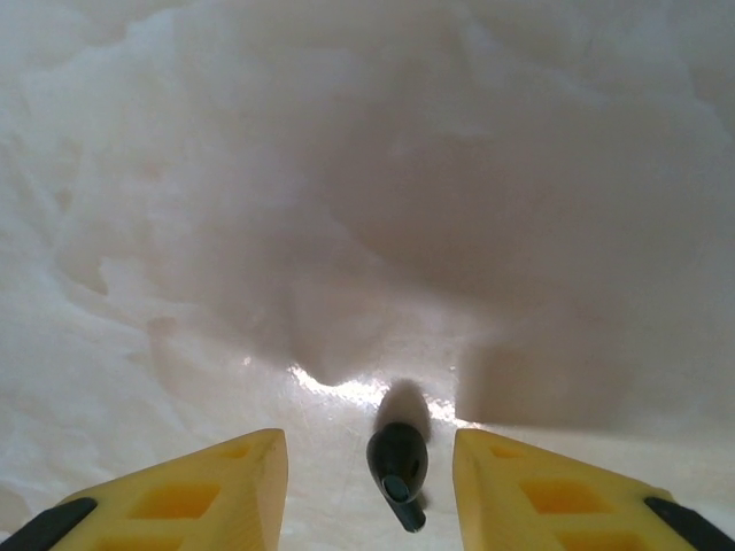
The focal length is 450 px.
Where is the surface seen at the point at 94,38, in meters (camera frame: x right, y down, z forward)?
(-0.052, -0.046, 0.086)

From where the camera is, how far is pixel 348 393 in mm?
104

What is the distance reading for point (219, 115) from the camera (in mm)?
86

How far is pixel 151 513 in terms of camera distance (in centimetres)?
6.6

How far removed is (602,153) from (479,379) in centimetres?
5.0

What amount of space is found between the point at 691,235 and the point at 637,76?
2.9 cm

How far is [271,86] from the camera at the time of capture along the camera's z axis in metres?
0.082

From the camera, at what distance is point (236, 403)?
0.112 meters

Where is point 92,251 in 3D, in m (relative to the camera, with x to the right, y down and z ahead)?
(-0.064, -0.007, 0.104)

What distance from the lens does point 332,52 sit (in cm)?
7.8

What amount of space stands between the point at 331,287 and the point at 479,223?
3.3 cm

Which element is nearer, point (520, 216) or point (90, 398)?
point (520, 216)

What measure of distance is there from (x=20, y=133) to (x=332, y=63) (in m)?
0.071

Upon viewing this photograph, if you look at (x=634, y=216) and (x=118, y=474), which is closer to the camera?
(x=634, y=216)

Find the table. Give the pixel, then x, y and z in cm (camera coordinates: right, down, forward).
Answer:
(345,171), at (-0.4, -2.1, 8.6)

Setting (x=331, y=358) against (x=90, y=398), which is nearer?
(x=331, y=358)

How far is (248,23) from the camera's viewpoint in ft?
0.260

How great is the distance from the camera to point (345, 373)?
0.336 feet

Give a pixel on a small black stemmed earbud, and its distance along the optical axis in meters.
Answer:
(397,459), 0.094 meters
